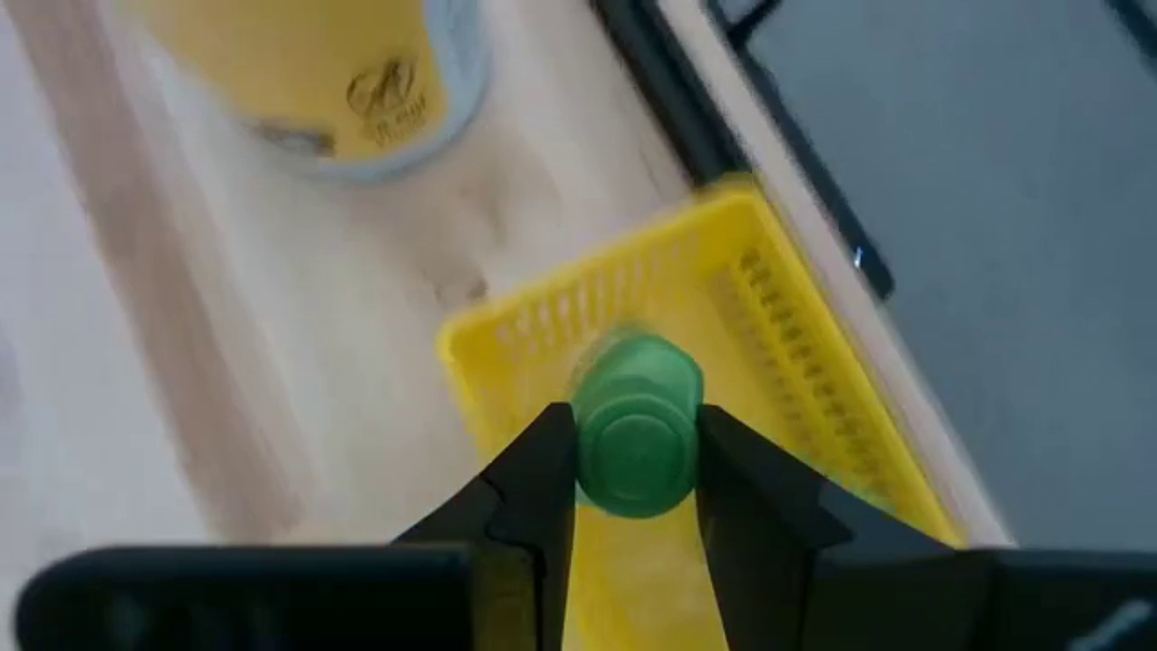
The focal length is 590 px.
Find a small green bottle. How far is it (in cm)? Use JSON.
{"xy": [637, 398], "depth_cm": 9.6}
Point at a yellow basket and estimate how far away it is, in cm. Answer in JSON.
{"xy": [705, 281], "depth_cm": 22.7}
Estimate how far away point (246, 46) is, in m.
0.158
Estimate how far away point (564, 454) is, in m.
0.082
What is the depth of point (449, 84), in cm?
21.0
